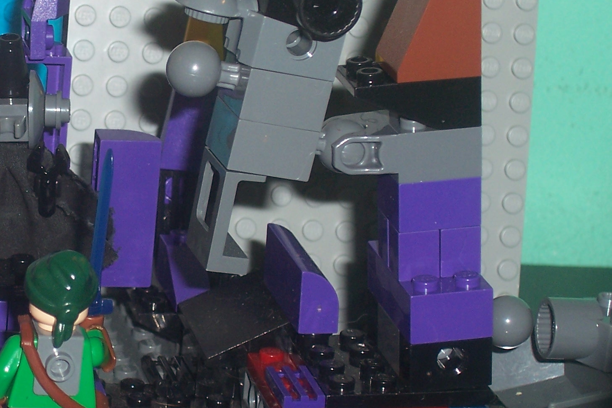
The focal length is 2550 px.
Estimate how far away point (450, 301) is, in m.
0.480
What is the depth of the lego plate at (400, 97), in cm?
47.5
